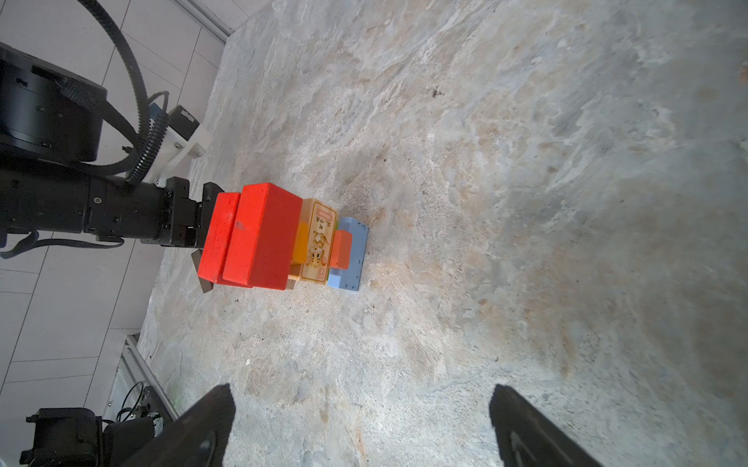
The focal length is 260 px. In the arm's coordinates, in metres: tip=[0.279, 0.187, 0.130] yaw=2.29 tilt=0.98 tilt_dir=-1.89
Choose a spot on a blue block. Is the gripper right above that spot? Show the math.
Blue block: pixel (344, 278)
Spot straight below the gripper: (458, 374)
Offset right in the image ≈ -0.081 m
Offset up in the image ≈ 0.071 m
Image right, in the arm's axes = (cos(yaw), sin(yaw)) = (cos(2.29), sin(2.29)) = (-0.659, 0.752)
Image up, in the arm's axes = (-sin(yaw), cos(yaw)) = (-0.752, -0.659)
Move = offset right * image right + offset up * image up = -0.081 * (-0.659, 0.752) + 0.071 * (-0.752, -0.659) = (0.000, -0.108) m
Target = tip + move = (0.279, 0.187) + (0.000, -0.108) = (0.279, 0.079) m
Length of the move = sqrt(0.000^2 + (-0.108)^2) = 0.108 m
Lined up (within 0.02 m)? 0.108 >= 0.02, so no
